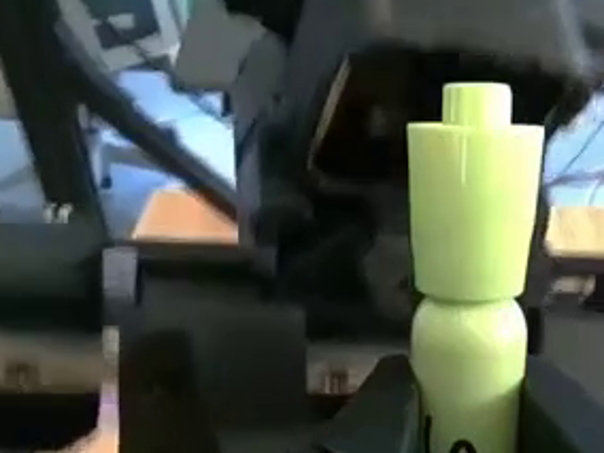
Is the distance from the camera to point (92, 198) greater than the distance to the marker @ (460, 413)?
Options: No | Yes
Yes
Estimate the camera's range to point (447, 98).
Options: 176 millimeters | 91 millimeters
91 millimeters
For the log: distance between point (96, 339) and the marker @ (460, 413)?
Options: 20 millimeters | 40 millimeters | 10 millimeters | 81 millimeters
81 millimeters
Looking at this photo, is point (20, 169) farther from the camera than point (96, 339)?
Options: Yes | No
Yes
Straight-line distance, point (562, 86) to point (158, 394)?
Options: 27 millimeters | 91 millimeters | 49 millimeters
91 millimeters
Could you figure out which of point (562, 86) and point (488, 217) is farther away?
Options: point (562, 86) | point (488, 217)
point (562, 86)
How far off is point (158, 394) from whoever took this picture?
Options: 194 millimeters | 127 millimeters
127 millimeters
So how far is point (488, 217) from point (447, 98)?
17 millimeters
